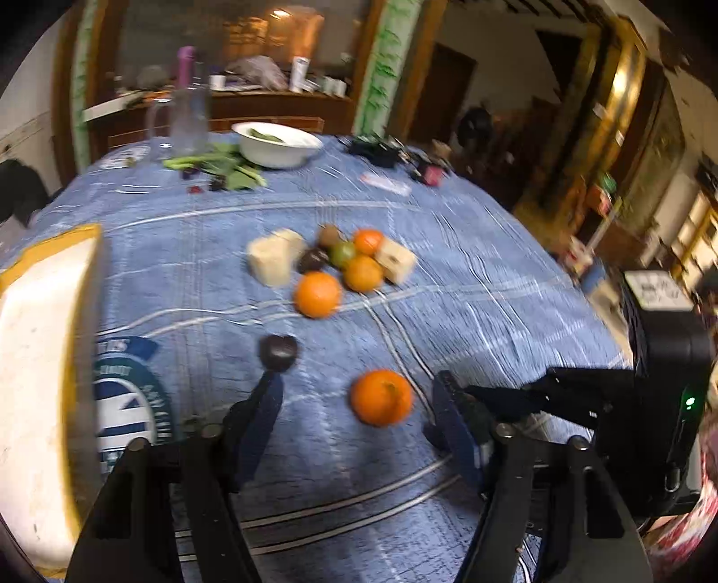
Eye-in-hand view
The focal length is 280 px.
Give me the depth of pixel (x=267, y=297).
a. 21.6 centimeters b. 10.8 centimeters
a. 21.6 centimeters
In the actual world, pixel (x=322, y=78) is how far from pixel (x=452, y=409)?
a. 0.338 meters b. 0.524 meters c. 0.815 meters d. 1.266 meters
d. 1.266 meters
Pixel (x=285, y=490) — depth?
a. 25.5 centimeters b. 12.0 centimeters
b. 12.0 centimeters
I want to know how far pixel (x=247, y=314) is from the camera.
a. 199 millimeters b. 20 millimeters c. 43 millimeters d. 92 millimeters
a. 199 millimeters
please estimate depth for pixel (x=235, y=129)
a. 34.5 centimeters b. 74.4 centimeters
a. 34.5 centimeters
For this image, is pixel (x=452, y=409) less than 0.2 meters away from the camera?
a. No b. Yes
b. Yes
